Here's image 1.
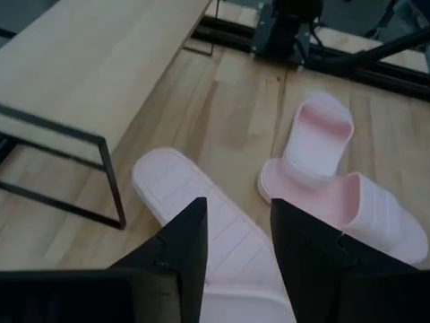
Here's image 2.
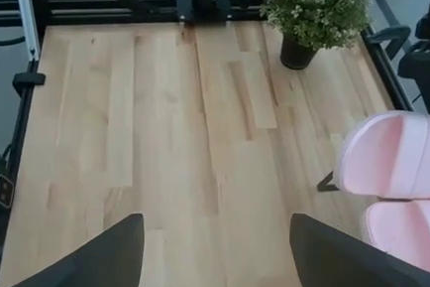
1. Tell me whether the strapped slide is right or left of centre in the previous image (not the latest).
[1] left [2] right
2
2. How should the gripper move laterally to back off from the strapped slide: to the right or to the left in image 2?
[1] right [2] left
2
